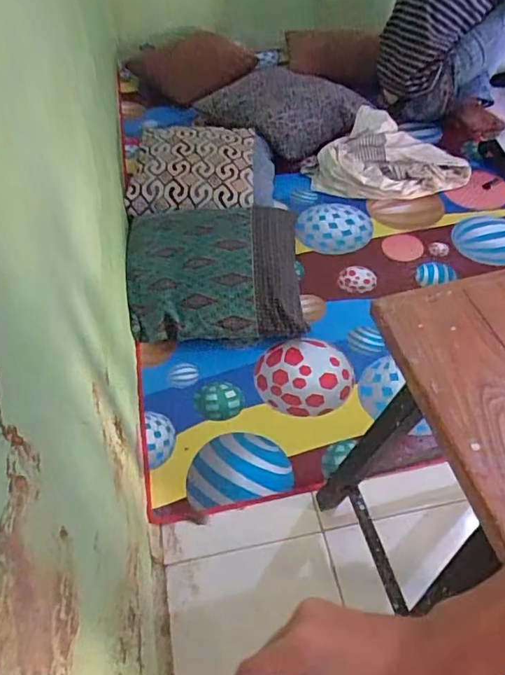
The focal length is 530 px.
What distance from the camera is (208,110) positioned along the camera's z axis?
6.207 ft

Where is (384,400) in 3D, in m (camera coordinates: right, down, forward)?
(0.280, 0.135, 1.133)

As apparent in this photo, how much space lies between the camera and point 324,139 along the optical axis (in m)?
1.74

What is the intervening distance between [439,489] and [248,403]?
42.7cm

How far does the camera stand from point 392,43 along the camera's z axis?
159.3cm

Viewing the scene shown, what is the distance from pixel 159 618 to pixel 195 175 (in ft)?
3.75

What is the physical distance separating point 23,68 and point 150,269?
49.6 centimetres

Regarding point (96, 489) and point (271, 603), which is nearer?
point (96, 489)

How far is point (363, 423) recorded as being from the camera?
1108 mm

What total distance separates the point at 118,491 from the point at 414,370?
0.49 meters

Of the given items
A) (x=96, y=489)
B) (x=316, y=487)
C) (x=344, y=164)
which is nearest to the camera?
(x=96, y=489)

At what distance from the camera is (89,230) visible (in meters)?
1.19

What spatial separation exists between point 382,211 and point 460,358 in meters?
1.07

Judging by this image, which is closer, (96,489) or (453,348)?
(453,348)

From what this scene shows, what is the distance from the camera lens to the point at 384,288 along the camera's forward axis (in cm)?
137.9

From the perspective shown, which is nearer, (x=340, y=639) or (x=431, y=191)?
(x=340, y=639)

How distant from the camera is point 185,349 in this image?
4.025 ft

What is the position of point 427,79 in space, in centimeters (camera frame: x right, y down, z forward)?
(53.4, -78.9, 163.3)

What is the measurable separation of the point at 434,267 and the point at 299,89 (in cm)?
83.6

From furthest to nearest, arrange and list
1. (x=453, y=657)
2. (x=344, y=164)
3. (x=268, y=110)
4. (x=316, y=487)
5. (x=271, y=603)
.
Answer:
(x=268, y=110), (x=344, y=164), (x=316, y=487), (x=271, y=603), (x=453, y=657)

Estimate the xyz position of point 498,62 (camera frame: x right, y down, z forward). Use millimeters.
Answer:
(791, -884, 1718)

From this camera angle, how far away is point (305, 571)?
0.96 meters

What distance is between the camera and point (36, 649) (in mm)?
403
